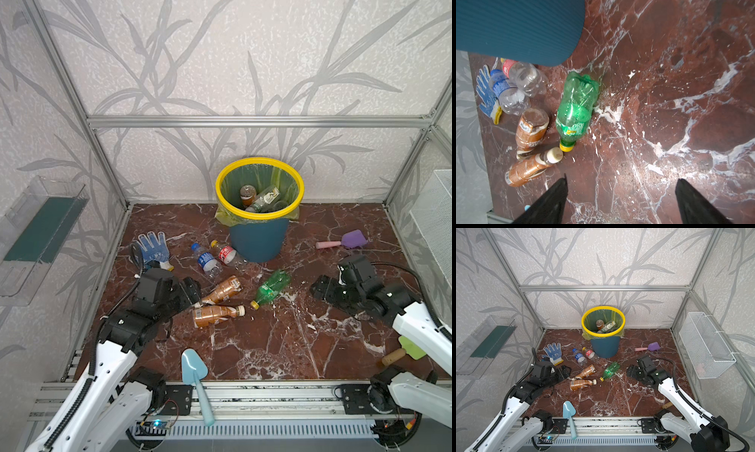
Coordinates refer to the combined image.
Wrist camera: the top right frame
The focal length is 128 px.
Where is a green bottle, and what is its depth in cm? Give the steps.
Position in the image: (576, 107)
Edges: (558, 108), (591, 117)
Apparent size = sqrt((591 - 558)^2 + (117 - 108)^2) = 34 px
Actual size ≈ 6.0 cm
Depth = focal length * actual size / apparent size = 128 * 6.0 / 34 = 22.6 cm
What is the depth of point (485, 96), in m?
0.489
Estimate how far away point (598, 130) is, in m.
0.266
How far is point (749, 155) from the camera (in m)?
0.162
